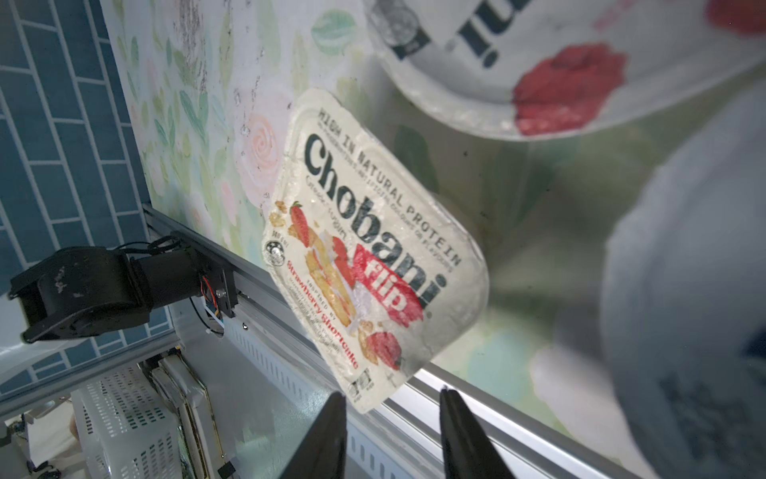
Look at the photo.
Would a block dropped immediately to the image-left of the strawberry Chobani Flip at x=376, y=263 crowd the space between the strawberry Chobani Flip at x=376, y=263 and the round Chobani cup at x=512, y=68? No
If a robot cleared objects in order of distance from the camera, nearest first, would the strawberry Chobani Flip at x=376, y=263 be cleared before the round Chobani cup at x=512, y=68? No
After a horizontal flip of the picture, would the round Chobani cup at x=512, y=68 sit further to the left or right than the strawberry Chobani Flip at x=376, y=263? Left
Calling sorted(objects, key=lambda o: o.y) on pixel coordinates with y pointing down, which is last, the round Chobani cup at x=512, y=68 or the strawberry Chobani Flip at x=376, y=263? The strawberry Chobani Flip
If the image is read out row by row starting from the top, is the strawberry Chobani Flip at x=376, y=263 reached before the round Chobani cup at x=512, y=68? No
